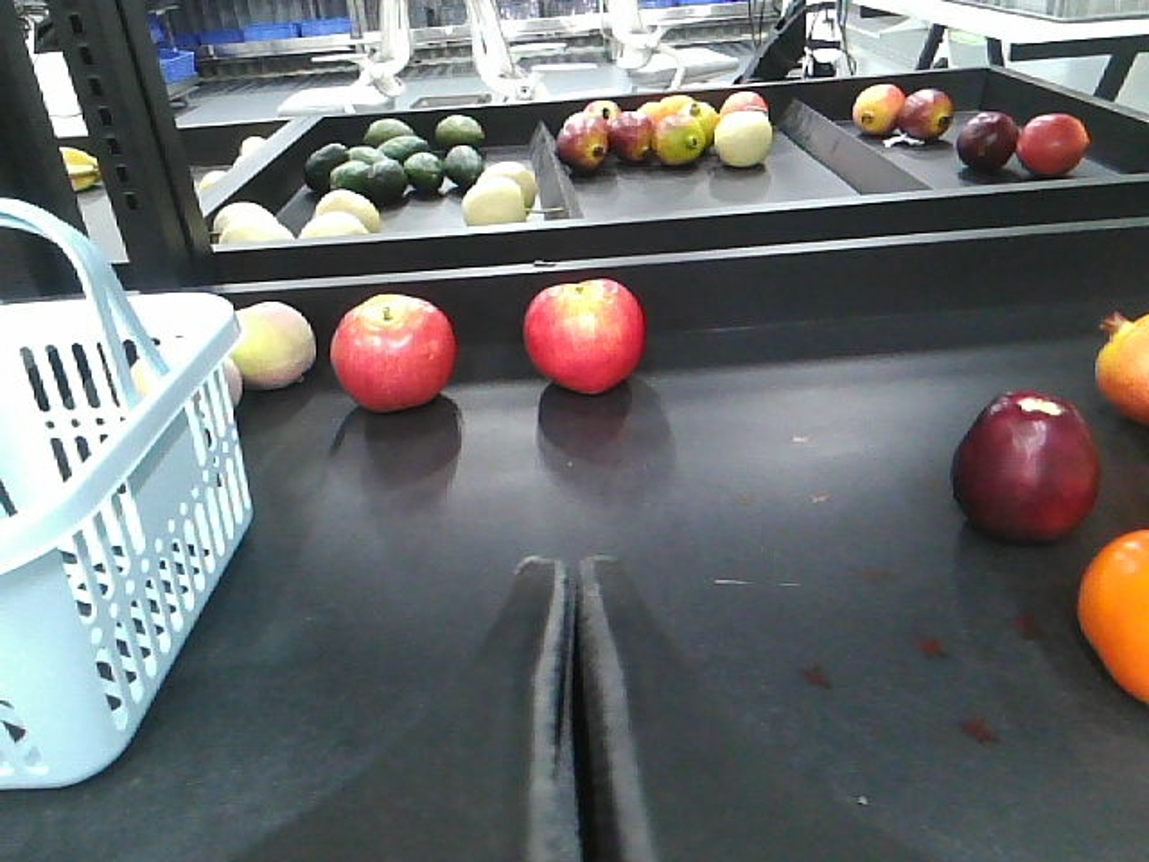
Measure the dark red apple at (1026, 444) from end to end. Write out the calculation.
Physical size: about 8.5 cm
Edge pixels: (1026, 392), (1026, 541)
Apparent size = 541 - 392 = 149 px
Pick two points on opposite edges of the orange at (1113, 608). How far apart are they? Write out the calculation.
Physical size: about 6.4 cm
Edge pixels: (1113, 541), (1113, 677)
Apparent size = 677 - 541 = 136 px
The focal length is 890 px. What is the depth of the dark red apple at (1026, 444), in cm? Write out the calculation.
Depth = focal length * physical size / apparent size = 890 * 8.5 / 149 = 50.8 cm
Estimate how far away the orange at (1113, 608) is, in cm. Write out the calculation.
Depth = focal length * physical size / apparent size = 890 * 6.4 / 136 = 41.9 cm
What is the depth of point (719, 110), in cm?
152.0
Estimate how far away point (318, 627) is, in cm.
50.8
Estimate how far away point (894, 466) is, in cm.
61.2
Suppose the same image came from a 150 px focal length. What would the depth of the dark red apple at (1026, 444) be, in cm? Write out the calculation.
Depth = focal length * physical size / apparent size = 150 * 8.5 / 149 = 8.6 cm
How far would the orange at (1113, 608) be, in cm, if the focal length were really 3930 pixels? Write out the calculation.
Depth = focal length * physical size / apparent size = 3930 * 6.4 / 136 = 184.9 cm
